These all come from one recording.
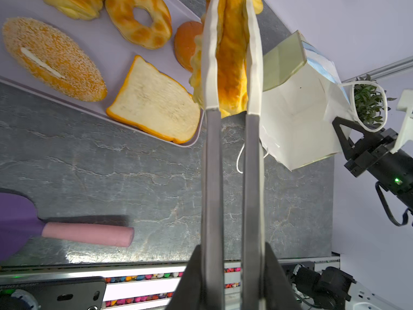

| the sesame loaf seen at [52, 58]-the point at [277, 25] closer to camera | The sesame loaf seen at [52, 58] |
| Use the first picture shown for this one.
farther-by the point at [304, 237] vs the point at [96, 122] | 0.267 meters |
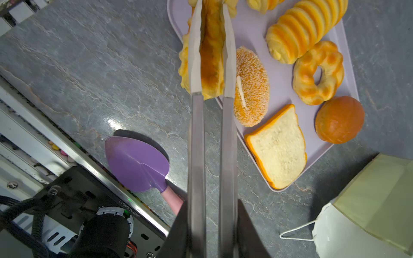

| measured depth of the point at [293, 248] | 0.386 meters |
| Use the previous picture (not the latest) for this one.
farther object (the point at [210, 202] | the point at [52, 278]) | The point at [52, 278] |
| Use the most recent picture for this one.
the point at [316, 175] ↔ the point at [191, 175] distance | 0.398 meters |
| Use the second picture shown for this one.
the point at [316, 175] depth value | 0.353 meters |
